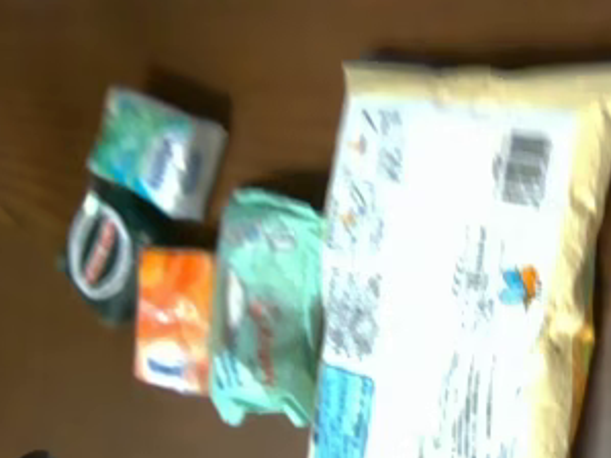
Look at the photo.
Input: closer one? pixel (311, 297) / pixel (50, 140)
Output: pixel (311, 297)
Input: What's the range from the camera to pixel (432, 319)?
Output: 0.257 m
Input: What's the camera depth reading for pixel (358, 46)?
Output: 0.330 m
